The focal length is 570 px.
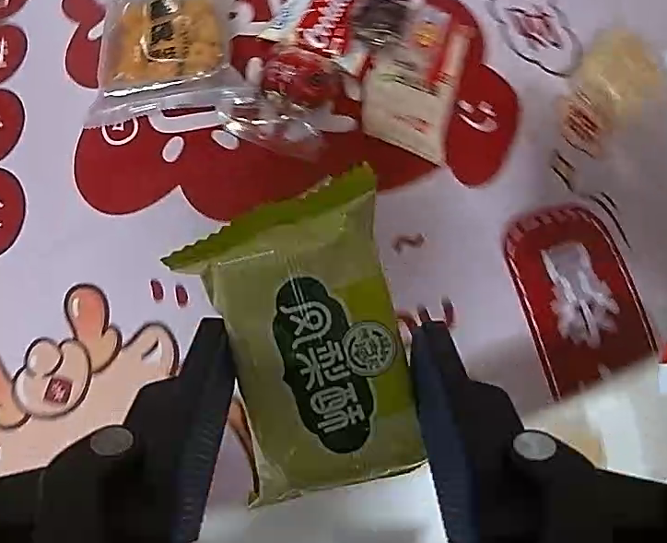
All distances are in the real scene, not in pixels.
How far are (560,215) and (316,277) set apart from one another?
1.028 ft

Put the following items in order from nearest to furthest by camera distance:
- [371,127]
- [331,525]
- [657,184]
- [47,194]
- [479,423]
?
1. [479,423]
2. [331,525]
3. [47,194]
4. [371,127]
5. [657,184]

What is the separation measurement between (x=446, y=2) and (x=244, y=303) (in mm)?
406

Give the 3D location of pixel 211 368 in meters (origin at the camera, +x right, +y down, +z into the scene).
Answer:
(-0.022, 0.018, 0.103)

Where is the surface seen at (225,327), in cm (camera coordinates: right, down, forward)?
(-2.2, 1.2, 11.6)

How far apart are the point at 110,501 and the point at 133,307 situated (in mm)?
264

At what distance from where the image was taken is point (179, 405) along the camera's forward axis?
0.091m

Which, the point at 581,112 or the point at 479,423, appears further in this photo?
the point at 581,112

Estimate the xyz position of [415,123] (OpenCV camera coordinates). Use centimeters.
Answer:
(5.6, -9.9, 37.0)

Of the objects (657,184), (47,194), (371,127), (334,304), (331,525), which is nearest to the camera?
(334,304)

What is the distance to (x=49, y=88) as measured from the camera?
0.353 m

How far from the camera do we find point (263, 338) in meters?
0.116

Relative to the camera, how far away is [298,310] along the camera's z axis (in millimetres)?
117

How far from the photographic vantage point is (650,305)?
37.0 centimetres

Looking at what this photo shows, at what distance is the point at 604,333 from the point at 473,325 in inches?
3.94

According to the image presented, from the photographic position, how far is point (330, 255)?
11.8 centimetres

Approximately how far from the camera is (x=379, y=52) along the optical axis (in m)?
0.377

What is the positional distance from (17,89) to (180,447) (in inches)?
14.59

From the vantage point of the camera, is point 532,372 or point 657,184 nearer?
point 532,372

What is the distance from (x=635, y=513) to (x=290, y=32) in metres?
0.378

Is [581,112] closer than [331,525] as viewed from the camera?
No

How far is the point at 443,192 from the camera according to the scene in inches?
14.65

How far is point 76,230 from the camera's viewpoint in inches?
12.83
